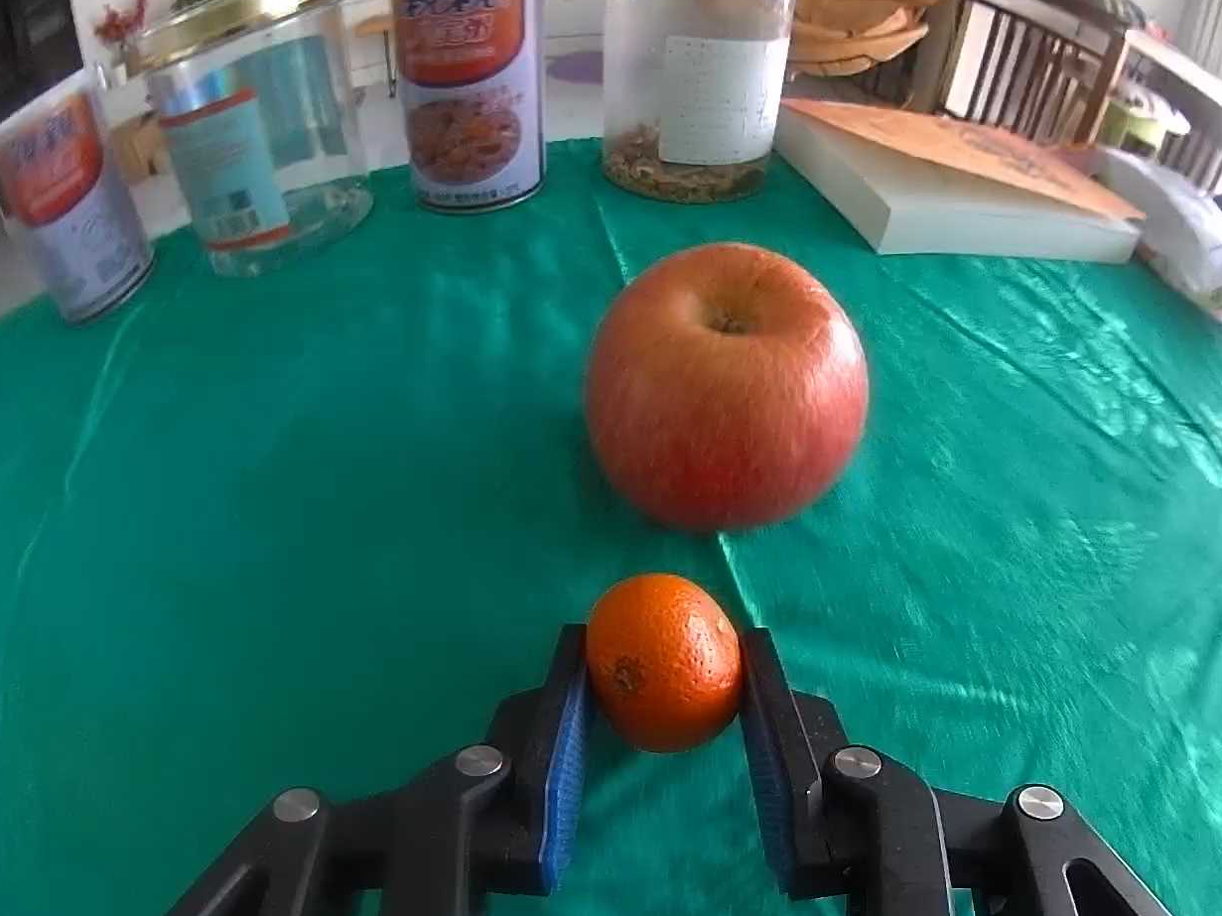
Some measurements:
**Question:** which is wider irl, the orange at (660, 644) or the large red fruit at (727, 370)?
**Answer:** large red fruit

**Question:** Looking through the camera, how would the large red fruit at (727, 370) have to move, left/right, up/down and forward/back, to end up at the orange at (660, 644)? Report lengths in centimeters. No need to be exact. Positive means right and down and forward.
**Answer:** -1, 5, -1

